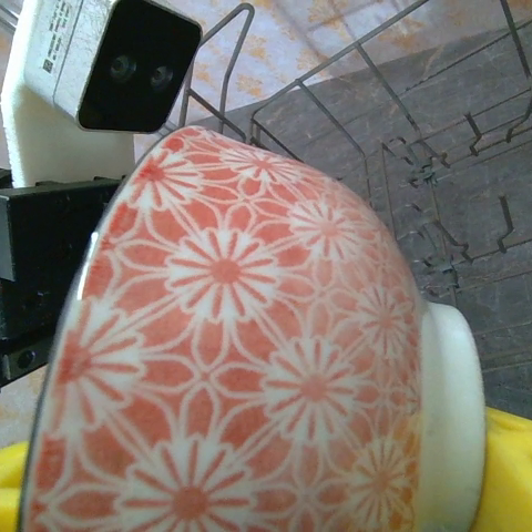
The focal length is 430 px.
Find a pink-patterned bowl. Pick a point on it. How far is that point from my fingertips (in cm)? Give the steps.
Where the fingertips would meet: at (309, 425), depth: about 9.3 cm
Pink-patterned bowl: at (255, 374), depth: about 5.9 cm
Forward = object depth - fingertip depth = 5.9 - 9.3 = -3.4 cm
Right of the fingertips: about -0.8 cm
Down from the fingertips: about -2.0 cm
Straight-line distance = sqrt(forward^2 + right^2 + down^2) = sqrt((-3.4)^2 + (-0.8)^2 + (-2.0)^2) = 4.0 cm
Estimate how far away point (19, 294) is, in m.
0.127
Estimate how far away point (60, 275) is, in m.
0.137
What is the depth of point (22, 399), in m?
0.750
